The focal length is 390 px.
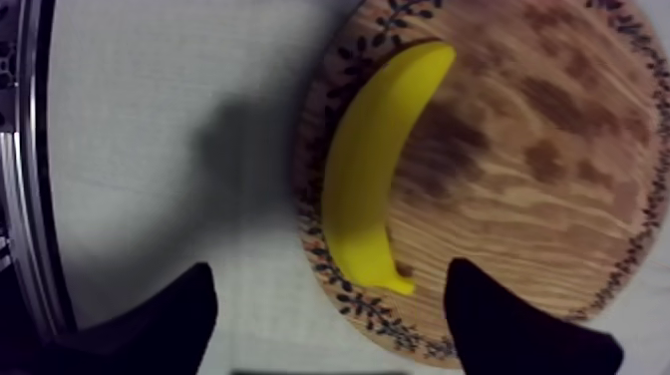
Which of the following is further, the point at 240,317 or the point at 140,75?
the point at 240,317

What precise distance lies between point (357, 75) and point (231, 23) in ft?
0.243

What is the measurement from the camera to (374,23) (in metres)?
0.188

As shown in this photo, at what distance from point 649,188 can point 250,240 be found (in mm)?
299

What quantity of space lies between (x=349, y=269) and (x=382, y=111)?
0.084 metres

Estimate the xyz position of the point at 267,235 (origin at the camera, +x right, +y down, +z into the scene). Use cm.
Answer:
(-4.7, 2.8, 23.1)

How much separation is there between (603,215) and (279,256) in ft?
0.773

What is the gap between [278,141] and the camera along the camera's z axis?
212mm

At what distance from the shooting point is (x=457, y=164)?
0.735 ft

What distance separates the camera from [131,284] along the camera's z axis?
0.237 meters

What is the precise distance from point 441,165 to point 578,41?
0.409 feet

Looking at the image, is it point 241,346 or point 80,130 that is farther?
point 241,346

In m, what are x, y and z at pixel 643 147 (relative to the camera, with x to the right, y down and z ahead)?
(0.223, -0.032, 0.227)

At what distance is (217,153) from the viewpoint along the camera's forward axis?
21.2 centimetres

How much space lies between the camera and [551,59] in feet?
0.678

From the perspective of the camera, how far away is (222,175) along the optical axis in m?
0.216

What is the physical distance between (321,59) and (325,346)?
19.4 centimetres

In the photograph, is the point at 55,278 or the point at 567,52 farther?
the point at 55,278

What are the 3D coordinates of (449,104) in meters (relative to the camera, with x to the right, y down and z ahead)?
(0.059, -0.049, 0.213)

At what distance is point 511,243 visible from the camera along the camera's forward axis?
0.244 m

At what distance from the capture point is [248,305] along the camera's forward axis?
247 mm
